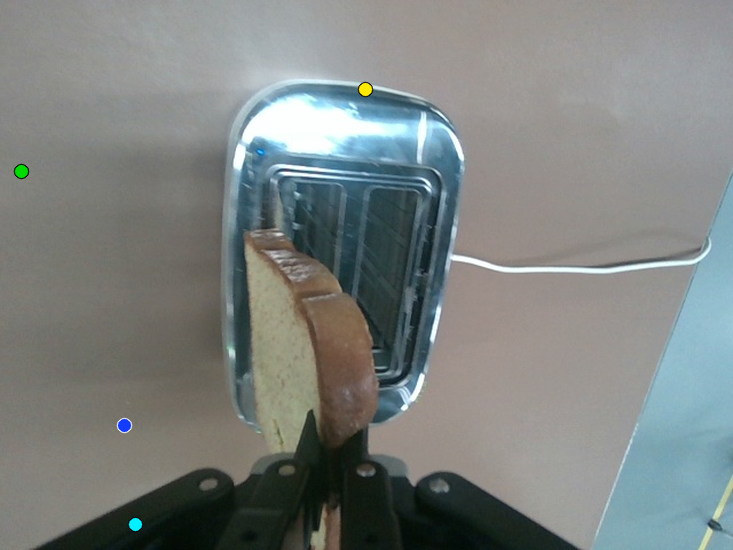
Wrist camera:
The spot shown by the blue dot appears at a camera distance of 0.485 m.
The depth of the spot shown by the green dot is 0.375 m.
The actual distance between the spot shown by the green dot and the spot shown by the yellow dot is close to 0.315 m.
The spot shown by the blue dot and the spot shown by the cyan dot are 0.460 m apart.
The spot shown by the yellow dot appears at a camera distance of 0.268 m.
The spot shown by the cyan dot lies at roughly 0.096 m from the camera.
